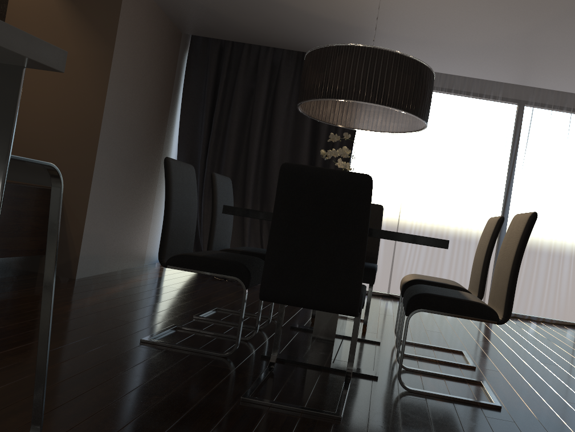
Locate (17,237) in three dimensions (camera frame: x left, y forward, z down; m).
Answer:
(1.94, 3.87, 0.16)

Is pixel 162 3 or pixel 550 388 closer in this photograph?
pixel 550 388

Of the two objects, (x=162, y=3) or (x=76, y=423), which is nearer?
(x=76, y=423)

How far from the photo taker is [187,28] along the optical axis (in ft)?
17.4

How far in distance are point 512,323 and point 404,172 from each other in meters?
2.00

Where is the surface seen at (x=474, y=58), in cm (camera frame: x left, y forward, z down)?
(-177, 458, -149)

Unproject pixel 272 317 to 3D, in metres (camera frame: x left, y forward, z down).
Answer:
(0.10, 3.65, 0.73)

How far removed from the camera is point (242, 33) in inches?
203

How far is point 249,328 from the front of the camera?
3.27 metres

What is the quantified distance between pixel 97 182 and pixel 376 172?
2931 millimetres

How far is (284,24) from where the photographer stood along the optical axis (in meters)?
4.66

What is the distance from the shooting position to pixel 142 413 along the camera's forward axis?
1.82 metres

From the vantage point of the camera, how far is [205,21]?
5.00m

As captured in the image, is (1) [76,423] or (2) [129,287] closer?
(1) [76,423]

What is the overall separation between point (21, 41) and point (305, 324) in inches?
117

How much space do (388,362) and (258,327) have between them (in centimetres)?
79

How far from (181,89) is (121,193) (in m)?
1.62

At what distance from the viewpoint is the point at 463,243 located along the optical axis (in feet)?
18.2

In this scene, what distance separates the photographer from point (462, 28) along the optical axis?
399 centimetres

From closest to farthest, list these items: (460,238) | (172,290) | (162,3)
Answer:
(172,290)
(162,3)
(460,238)

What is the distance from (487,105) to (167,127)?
141 inches

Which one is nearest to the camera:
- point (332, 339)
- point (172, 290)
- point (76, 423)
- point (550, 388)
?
point (76, 423)

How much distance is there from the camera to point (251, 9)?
4469mm
